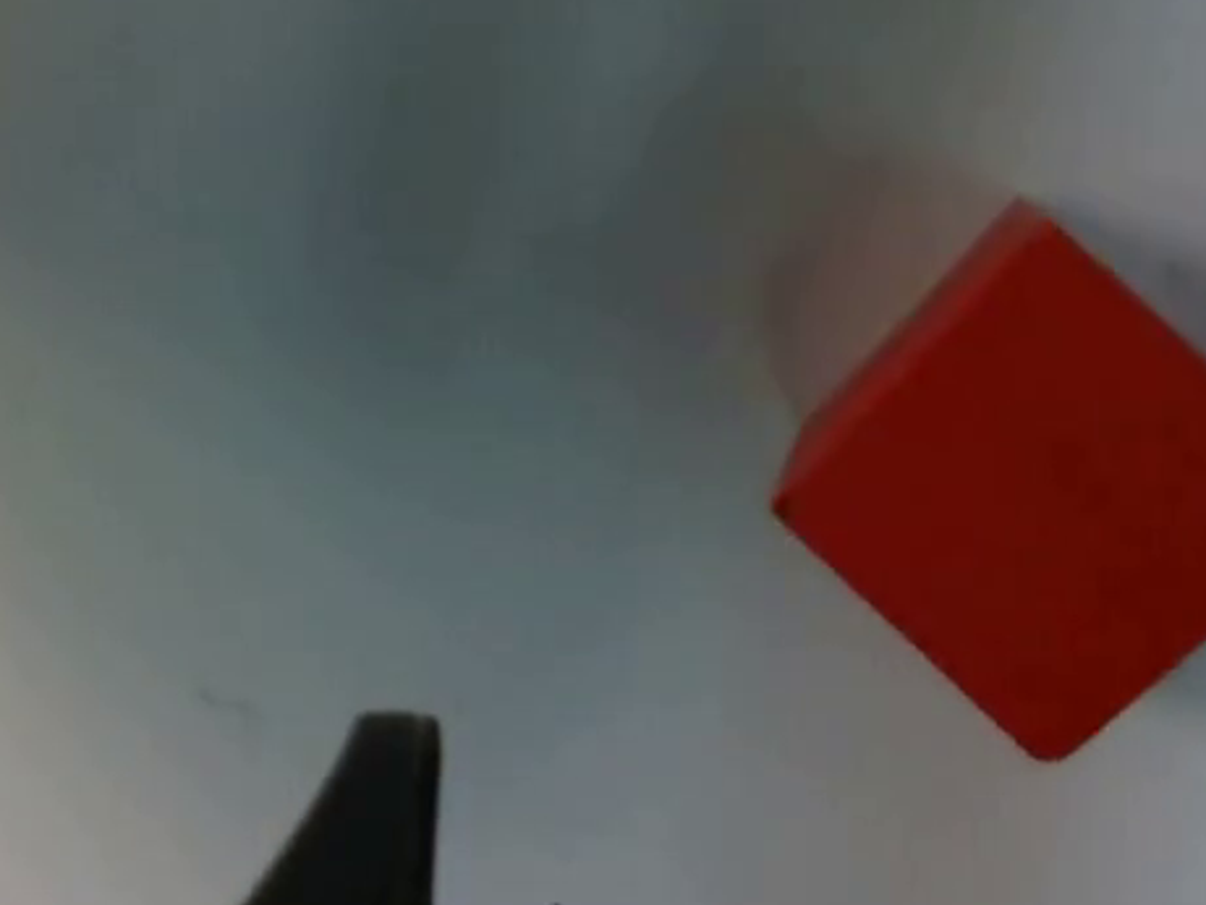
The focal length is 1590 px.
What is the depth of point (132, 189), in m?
0.284
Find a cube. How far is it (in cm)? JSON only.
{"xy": [1045, 479], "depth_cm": 20.1}
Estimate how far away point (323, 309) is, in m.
0.278
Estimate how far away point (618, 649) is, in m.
0.273
